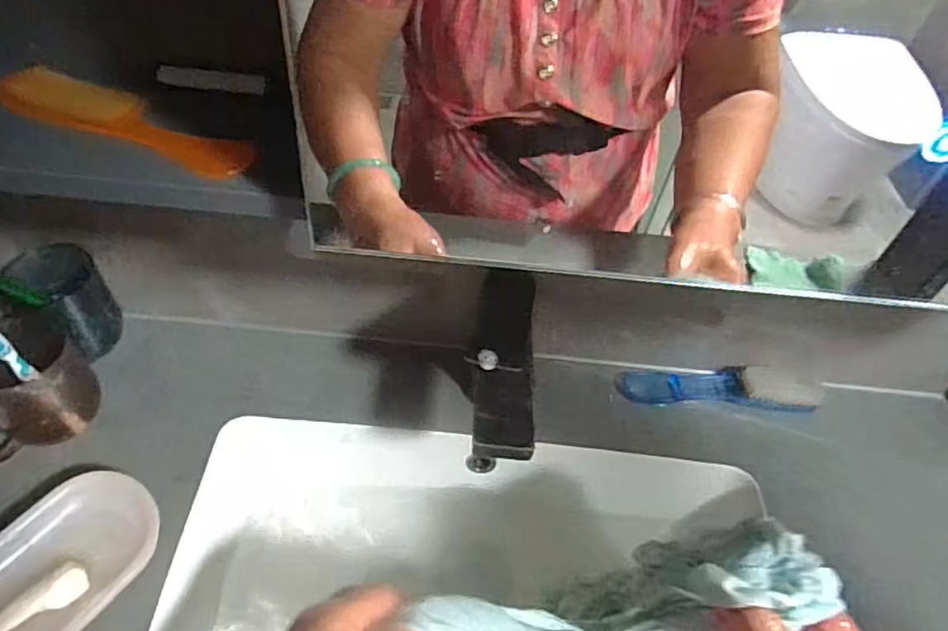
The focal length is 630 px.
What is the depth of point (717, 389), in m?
0.623
